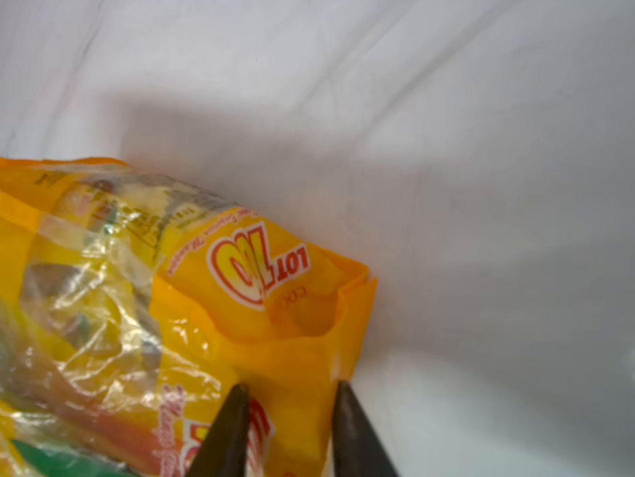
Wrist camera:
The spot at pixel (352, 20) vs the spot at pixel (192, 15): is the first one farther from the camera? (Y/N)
N

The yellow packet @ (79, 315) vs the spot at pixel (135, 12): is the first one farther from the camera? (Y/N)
N

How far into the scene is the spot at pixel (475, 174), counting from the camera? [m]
0.097 metres, roughly.

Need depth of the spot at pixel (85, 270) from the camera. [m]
Around 0.094 metres.

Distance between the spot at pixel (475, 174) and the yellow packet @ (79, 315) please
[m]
They're about 0.122 metres apart.

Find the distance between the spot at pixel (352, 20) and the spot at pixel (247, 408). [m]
Roughly 0.107 metres in a straight line.

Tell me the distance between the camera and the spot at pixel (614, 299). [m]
Roughly 0.091 metres.

